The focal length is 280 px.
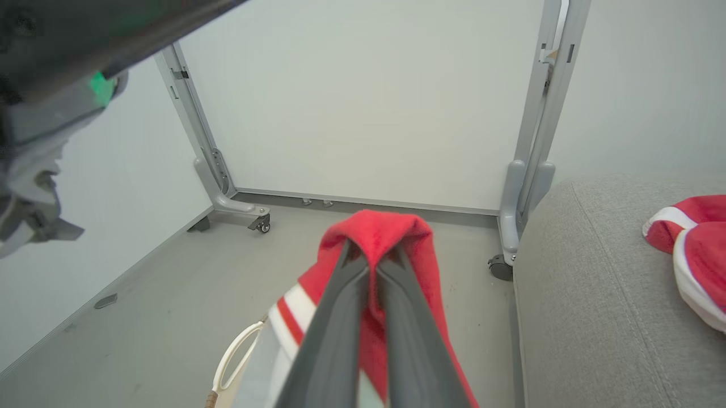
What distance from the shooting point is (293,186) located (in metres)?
0.975

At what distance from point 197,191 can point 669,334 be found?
104.6cm

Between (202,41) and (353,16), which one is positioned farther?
(202,41)

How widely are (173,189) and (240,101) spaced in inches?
13.03

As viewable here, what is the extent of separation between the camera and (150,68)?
70.6cm

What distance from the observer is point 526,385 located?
365mm

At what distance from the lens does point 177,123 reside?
79.8 centimetres

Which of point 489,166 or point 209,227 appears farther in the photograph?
point 209,227

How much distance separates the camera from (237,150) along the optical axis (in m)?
0.958

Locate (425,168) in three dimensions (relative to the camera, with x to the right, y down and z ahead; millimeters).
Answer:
(182, -98, 789)

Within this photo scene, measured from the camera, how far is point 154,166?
75.5 centimetres

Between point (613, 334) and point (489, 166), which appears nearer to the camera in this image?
point (613, 334)

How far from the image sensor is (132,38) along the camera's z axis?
0.221 ft

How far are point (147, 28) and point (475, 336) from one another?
2.159 feet

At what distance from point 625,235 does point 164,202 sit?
39.27 inches

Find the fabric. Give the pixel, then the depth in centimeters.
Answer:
[374,232], 9.6 centimeters

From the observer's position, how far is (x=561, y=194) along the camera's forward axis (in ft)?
1.419

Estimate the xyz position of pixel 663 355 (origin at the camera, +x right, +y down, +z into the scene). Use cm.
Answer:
(23.7, 12.0, 20.3)
